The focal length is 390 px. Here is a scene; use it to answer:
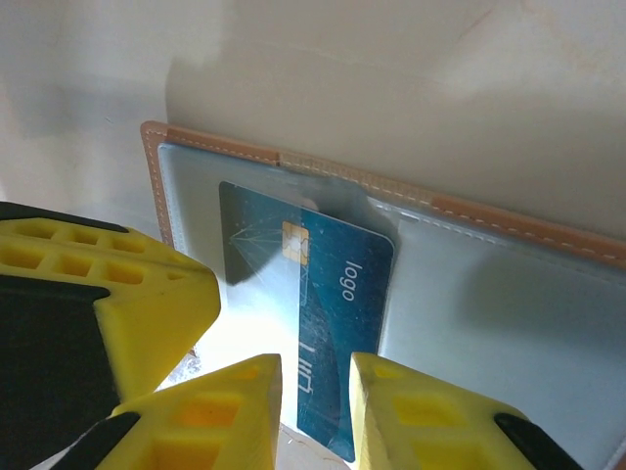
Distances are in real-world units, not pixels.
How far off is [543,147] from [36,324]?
0.109 m

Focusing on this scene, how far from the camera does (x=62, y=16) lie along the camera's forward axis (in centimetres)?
14.4

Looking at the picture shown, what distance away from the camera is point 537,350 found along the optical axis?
0.076 metres

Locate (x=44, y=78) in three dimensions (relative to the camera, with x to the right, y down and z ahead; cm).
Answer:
(-12.1, -7.1, 17.2)

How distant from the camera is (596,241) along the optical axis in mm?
68

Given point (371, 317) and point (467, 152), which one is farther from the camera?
point (371, 317)

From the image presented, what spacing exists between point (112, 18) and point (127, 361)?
0.110 m

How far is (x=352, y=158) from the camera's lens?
9.2cm

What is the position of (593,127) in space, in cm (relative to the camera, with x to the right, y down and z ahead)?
(4.6, -1.8, 6.3)

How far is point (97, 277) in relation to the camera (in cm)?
9.7

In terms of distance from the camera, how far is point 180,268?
11.6 centimetres

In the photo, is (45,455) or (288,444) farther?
(288,444)

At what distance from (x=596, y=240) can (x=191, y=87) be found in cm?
11.0

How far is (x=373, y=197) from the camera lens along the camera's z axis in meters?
0.091

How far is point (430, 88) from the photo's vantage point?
0.075 m

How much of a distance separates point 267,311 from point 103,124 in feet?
0.346

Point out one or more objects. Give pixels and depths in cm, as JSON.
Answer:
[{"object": "blue credit card", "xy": [323, 285], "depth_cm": 10.3}]

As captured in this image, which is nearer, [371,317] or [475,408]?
[475,408]
